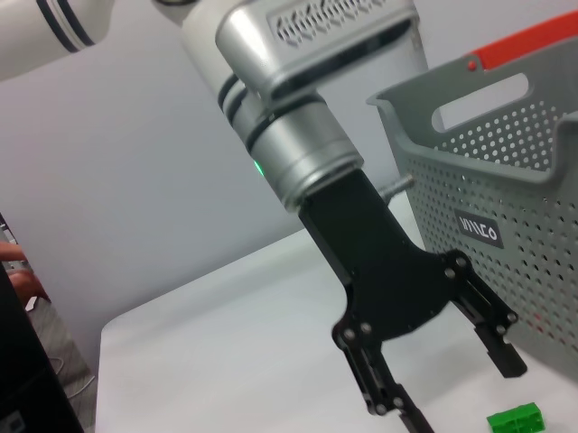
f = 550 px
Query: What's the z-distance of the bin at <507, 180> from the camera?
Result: 319mm
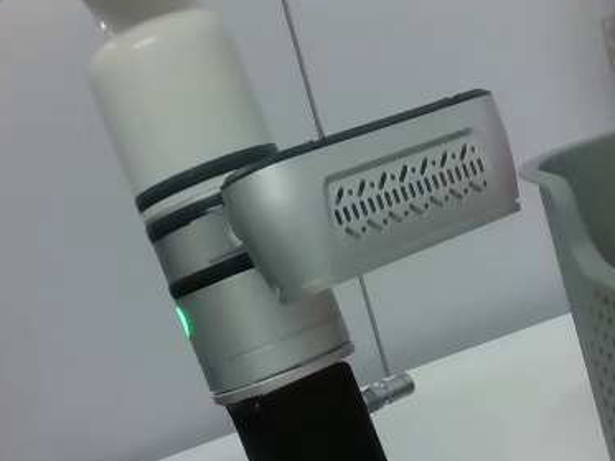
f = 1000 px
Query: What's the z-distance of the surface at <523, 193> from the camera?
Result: 862mm
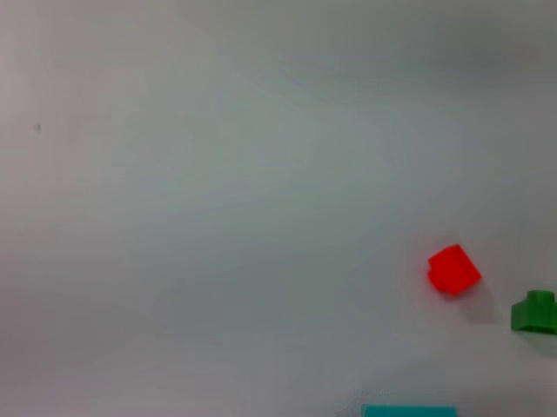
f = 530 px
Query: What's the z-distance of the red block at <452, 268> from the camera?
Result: 197mm
